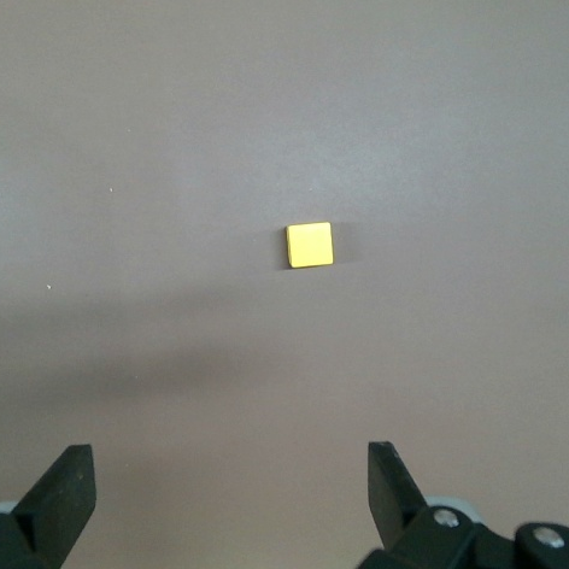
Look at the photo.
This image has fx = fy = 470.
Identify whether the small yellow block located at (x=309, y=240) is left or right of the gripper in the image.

Right

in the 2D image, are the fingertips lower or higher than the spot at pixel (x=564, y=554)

Higher

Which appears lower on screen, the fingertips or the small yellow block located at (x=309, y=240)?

The fingertips

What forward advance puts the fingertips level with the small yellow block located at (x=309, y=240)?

Roughly 43.4 centimeters

